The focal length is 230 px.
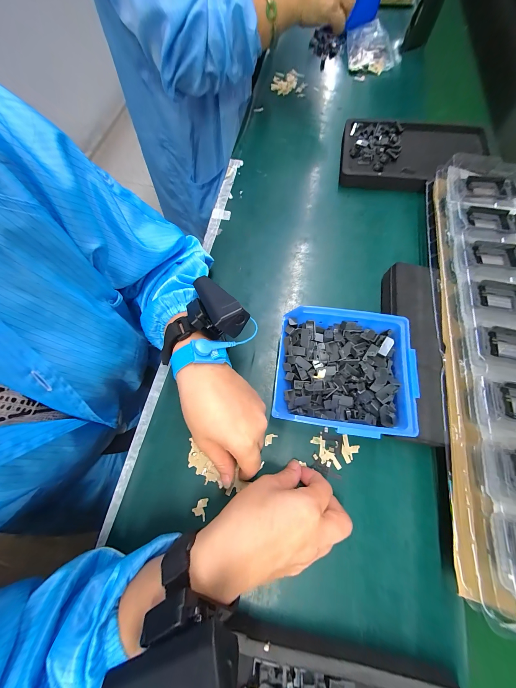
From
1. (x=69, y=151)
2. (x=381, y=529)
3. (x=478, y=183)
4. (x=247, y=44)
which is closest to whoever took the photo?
(x=69, y=151)

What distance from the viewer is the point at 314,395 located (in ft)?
0.873

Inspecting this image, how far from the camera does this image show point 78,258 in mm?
192

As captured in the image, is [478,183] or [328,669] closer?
[328,669]

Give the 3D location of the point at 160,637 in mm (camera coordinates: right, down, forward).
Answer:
(-56, 170, 134)

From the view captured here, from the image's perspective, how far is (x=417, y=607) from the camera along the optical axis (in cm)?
21.5

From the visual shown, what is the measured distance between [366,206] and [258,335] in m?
0.284

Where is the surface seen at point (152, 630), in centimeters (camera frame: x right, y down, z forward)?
(-6.4, 17.3, 14.0)

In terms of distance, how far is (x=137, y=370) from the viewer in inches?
11.63

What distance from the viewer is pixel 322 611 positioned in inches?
8.70

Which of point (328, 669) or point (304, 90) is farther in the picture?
point (304, 90)

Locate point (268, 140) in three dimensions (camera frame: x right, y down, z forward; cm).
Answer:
(2.1, -39.8, 45.1)

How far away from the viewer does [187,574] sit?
16.0cm

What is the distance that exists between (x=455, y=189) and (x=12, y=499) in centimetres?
60.1

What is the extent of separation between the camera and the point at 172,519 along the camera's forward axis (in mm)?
245

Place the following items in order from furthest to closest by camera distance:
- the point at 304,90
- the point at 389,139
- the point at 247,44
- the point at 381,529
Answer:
the point at 304,90, the point at 389,139, the point at 247,44, the point at 381,529

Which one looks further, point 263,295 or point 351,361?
point 263,295

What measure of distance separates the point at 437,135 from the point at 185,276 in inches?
20.52

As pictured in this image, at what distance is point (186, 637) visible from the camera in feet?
0.428

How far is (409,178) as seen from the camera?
1.237 ft

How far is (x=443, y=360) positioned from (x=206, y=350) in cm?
26.4

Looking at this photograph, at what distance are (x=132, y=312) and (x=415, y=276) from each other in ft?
1.202

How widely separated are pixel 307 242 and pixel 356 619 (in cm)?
44.4
